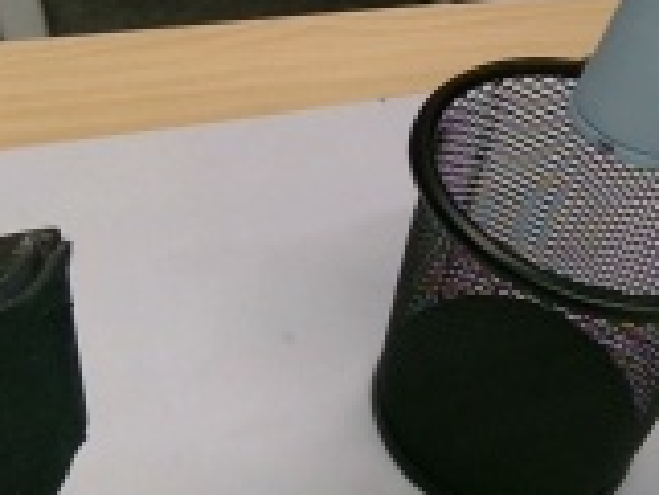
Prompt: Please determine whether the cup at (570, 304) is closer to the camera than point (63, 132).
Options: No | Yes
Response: Yes

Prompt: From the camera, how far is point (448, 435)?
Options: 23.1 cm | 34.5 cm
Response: 23.1 cm

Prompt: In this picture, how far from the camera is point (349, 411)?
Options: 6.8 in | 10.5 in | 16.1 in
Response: 10.5 in

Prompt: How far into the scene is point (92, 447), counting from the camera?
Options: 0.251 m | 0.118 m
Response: 0.251 m

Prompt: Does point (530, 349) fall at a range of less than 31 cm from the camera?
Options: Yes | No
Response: Yes

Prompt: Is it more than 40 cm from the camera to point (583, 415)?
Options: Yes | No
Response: No

